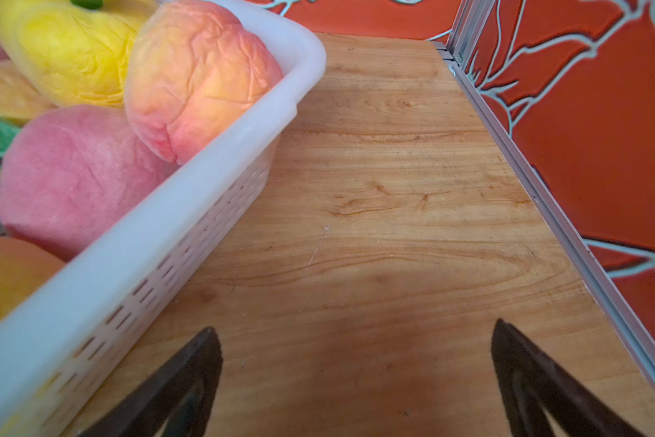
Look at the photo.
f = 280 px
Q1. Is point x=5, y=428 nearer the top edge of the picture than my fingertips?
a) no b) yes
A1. a

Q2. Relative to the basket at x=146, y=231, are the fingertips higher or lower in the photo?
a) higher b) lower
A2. b

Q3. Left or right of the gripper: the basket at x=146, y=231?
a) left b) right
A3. a

